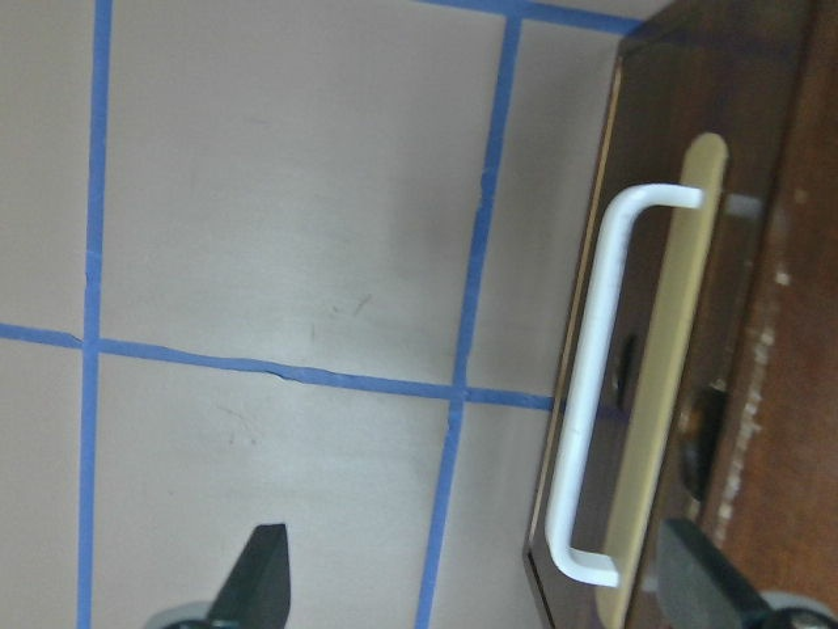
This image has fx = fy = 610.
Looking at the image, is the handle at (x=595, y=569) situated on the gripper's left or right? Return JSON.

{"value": "right"}

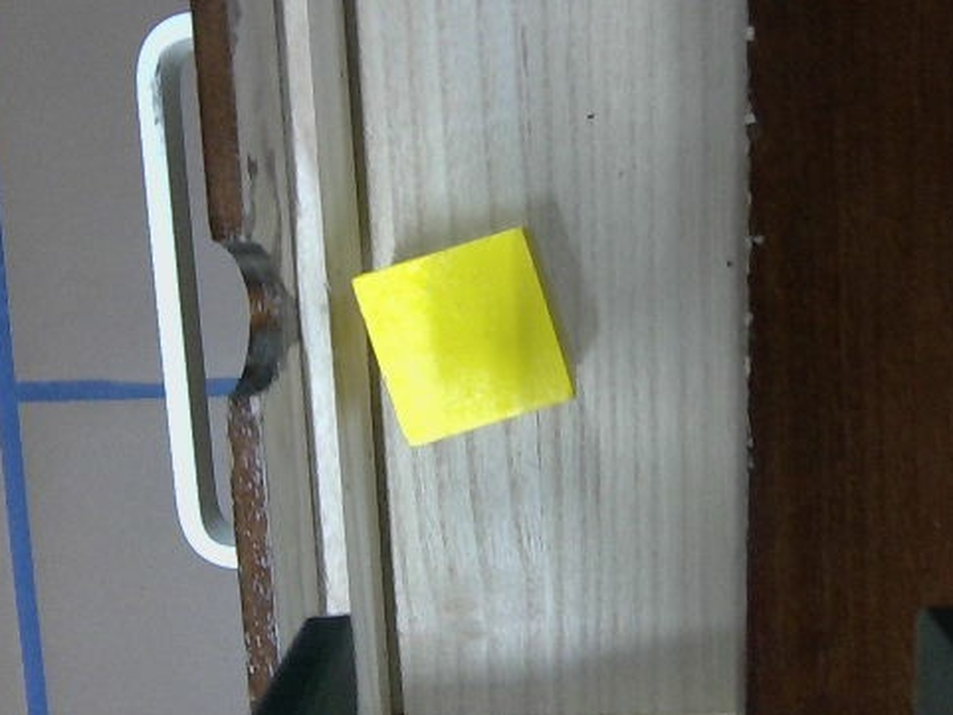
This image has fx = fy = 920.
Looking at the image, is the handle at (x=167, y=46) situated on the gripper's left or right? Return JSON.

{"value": "left"}

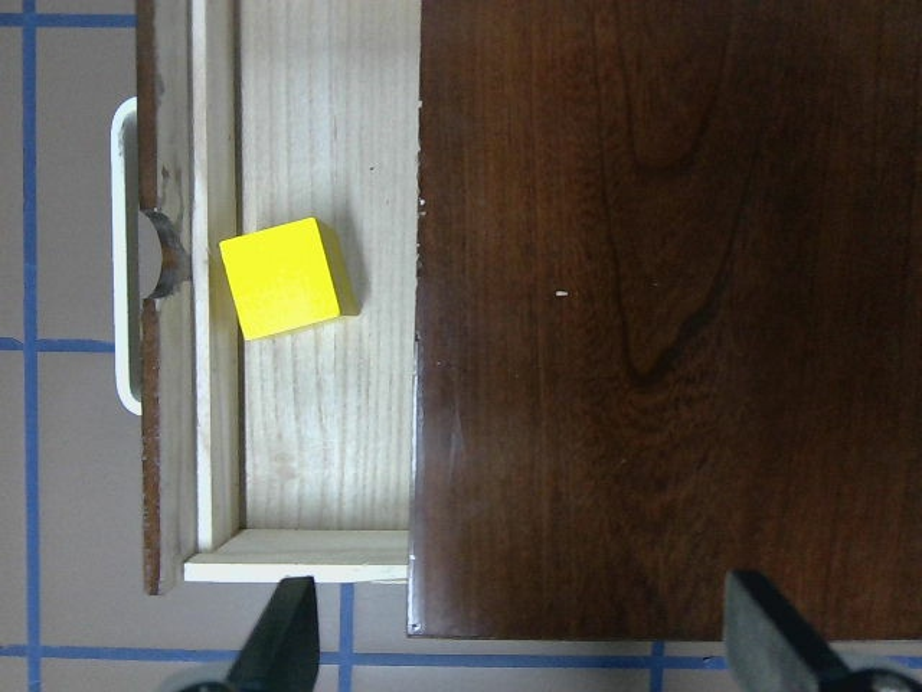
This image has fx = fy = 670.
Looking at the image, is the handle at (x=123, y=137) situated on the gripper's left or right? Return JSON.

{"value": "left"}

